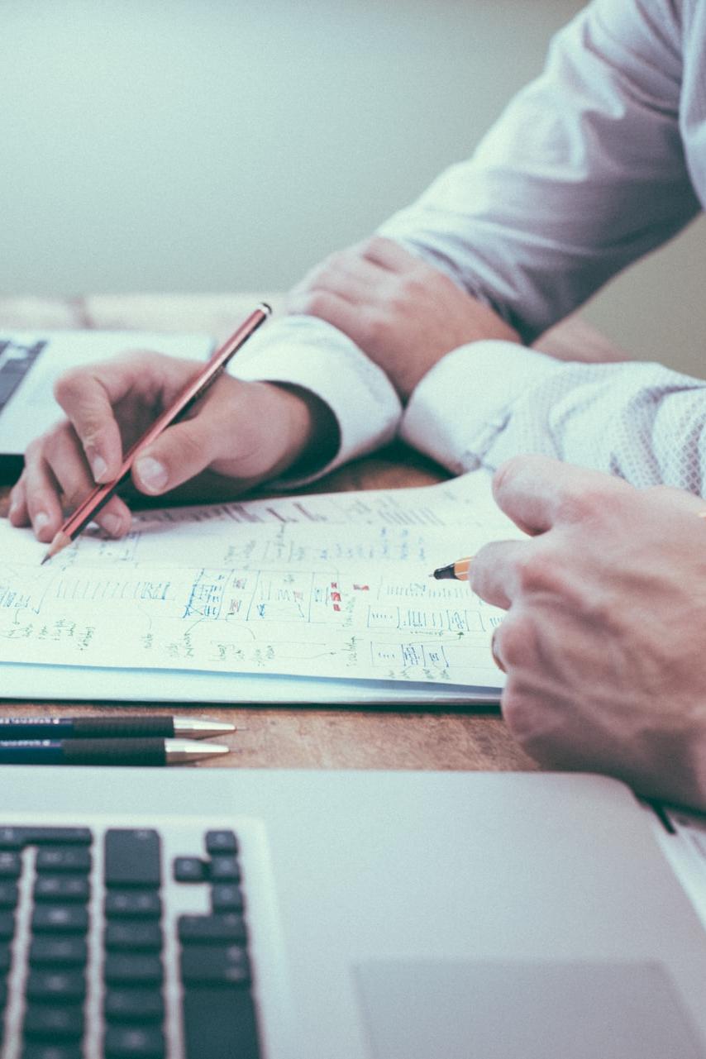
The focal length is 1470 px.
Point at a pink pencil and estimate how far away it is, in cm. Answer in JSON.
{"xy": [158, 429], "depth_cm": 65.3}
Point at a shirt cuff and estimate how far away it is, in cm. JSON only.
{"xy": [327, 381], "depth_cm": 74.2}
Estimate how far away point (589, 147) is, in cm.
88.1
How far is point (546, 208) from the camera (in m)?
0.891
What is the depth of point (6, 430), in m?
0.718
